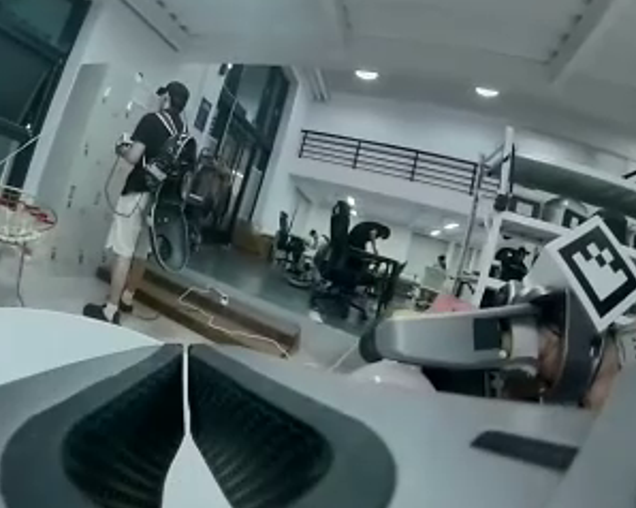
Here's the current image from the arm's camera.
Estimate the distance between the camera and the spot at pixel x=65, y=122. The depth is 1.88m.
Estimate the camera's range to the spot at pixel x=415, y=129. I'd say 6.79m.
Which is farther away in this picture, the spot at pixel x=269, y=338 or the spot at pixel x=22, y=302? The spot at pixel x=269, y=338, by depth.
Depth estimate for the spot at pixel x=118, y=20, please. I'd say 2.10m.
